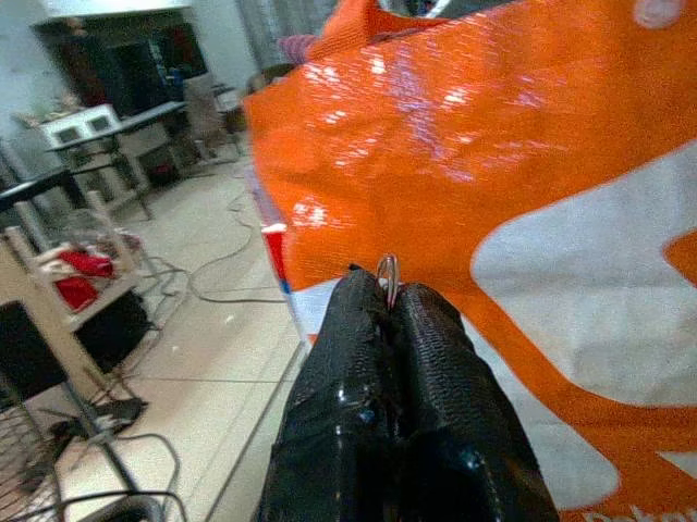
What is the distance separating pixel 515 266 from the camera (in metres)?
0.16

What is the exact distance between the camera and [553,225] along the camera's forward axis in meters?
0.15

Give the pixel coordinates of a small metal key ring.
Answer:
[386, 265]

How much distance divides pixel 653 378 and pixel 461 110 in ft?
0.40

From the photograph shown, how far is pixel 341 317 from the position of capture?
2.94 inches

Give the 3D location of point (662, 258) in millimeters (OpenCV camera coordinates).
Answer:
(107, 1, 150)

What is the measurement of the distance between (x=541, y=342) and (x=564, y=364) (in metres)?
0.01

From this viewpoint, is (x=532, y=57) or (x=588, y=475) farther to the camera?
(x=588, y=475)

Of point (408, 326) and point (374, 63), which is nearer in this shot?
point (408, 326)

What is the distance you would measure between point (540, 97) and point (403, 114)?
4.5 cm

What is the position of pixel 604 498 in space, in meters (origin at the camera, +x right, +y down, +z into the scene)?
(0.111, 0.105, 0.191)

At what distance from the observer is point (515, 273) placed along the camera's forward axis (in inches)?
6.27

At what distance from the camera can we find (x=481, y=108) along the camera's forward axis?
0.15 metres

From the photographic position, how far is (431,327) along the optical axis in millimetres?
73

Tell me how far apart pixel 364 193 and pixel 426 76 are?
45 millimetres

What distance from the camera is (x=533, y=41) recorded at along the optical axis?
140mm

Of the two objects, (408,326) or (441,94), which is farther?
(441,94)

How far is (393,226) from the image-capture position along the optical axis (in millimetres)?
161
